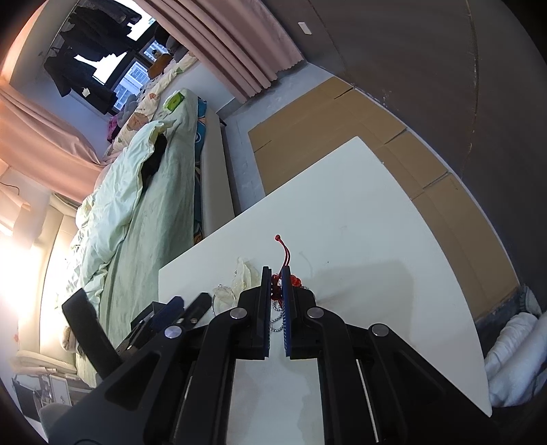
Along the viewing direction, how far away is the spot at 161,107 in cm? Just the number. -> 134.5
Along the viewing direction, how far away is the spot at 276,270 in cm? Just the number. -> 24.4
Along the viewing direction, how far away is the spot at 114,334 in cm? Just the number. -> 44.5
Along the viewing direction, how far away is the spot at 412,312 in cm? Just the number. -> 14.1
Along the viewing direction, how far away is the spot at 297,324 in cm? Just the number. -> 7.7
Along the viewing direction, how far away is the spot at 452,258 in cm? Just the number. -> 44.2
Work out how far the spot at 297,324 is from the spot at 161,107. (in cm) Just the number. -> 182.9
